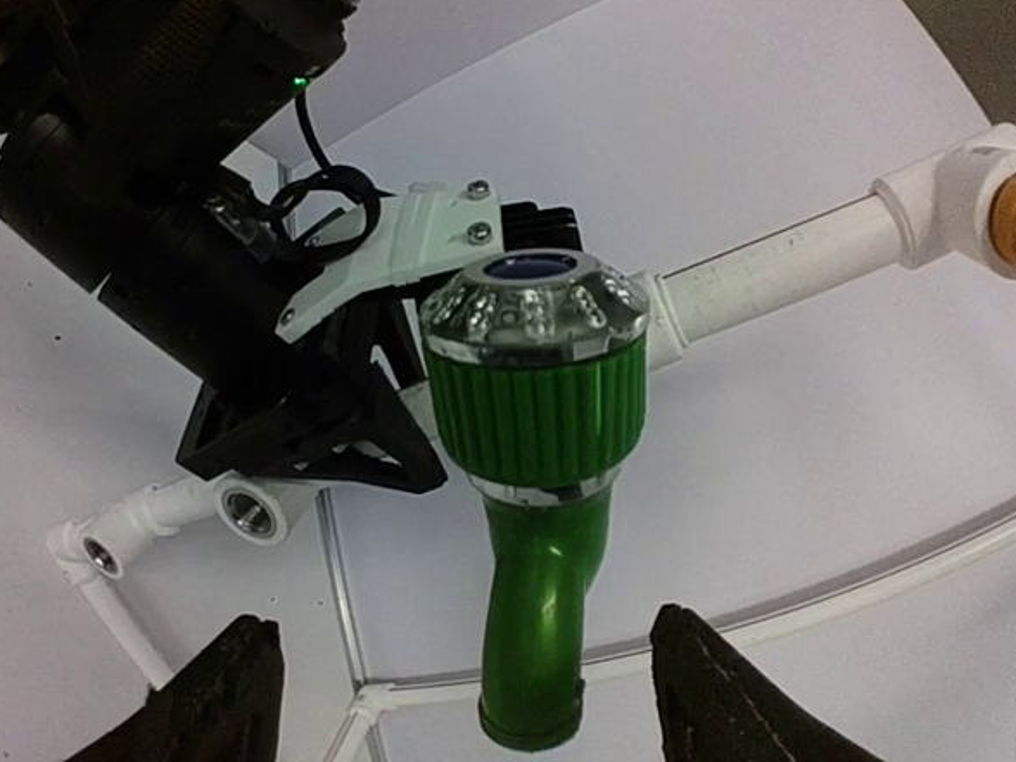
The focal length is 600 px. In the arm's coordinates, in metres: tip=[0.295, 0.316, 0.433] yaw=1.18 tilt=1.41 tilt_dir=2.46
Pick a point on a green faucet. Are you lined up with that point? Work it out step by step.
Green faucet: pixel (534, 334)
Spot straight below the gripper: (475, 645)
Offset right in the picture: about -0.035 m (measured parallel to the ground, though from here the point appears right of the landing spot)
Offset up in the picture: about 0.030 m
Picture right, in the arm's axes = (cos(yaw), sin(yaw)) = (cos(1.18), sin(1.18)) = (0.381, 0.925)
Picture up, in the arm's axes = (-sin(yaw), cos(yaw)) = (-0.925, 0.381)
Move = offset right * picture right + offset up * picture up = -0.035 * (0.381, 0.925) + 0.030 * (-0.925, 0.381) = (-0.041, -0.021) m
New position = tip + move = (0.295, 0.316) + (-0.041, -0.021) = (0.254, 0.295) m
Distance to move = sqrt((-0.041)^2 + (-0.021)^2) = 0.046 m
Lined up (within 0.02 m)? 0.046 >= 0.02, so no
